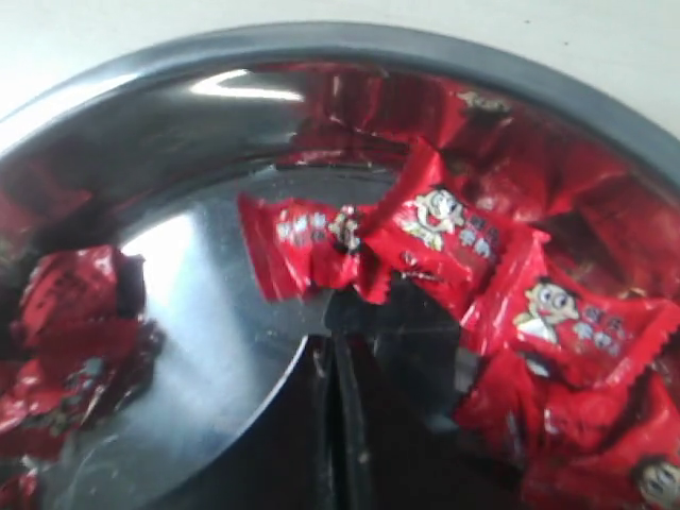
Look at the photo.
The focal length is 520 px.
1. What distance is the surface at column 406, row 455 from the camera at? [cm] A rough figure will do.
7
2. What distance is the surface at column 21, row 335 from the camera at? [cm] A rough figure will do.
13
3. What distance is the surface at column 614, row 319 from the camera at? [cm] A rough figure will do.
11
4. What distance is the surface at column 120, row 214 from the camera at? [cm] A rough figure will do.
15
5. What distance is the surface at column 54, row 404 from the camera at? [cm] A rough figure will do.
13
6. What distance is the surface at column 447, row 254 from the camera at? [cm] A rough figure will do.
12
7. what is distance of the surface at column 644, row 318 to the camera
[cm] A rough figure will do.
11
